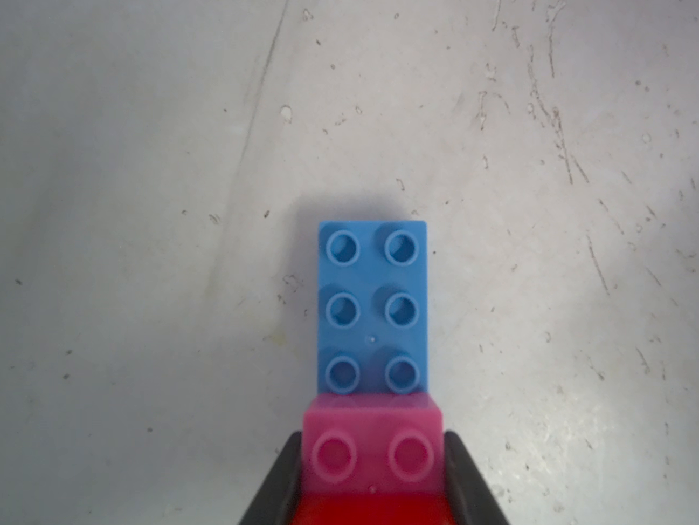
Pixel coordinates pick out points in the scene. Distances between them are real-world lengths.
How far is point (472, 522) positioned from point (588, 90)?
0.416 ft

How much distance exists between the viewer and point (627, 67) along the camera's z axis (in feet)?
0.38

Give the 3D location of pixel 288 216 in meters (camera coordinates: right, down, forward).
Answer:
(-0.020, -0.015, 0.124)

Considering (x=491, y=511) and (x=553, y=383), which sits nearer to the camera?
(x=491, y=511)

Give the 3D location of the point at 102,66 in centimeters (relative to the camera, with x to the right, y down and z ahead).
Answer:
(-8.4, -6.3, 13.0)

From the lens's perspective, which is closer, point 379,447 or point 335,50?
point 379,447

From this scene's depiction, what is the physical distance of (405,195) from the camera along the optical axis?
0.12 metres

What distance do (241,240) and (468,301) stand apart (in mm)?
78

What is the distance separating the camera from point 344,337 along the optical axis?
101 millimetres

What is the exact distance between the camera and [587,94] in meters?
0.12

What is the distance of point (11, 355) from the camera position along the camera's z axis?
0.431 feet

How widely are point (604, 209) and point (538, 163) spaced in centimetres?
2.7

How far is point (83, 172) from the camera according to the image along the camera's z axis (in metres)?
0.13

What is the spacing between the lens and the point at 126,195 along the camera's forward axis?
129mm

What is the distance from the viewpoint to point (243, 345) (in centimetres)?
12.5

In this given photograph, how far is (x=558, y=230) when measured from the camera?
0.385 feet

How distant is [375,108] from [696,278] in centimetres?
12.1

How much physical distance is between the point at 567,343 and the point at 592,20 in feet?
0.34

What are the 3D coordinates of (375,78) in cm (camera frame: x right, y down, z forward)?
(0.9, -5.9, 12.2)

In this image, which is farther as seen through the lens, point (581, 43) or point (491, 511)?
point (581, 43)

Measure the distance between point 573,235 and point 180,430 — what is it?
0.474ft
